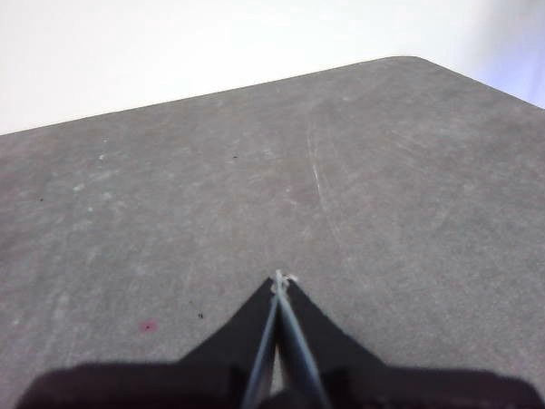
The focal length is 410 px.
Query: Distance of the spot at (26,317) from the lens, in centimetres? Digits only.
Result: 31.1
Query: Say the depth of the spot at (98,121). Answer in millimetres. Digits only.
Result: 687
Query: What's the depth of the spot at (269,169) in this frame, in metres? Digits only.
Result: 0.461
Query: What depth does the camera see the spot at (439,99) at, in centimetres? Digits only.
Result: 56.5
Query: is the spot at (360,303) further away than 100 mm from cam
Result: yep
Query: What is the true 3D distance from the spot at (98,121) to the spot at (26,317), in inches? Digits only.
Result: 17.7
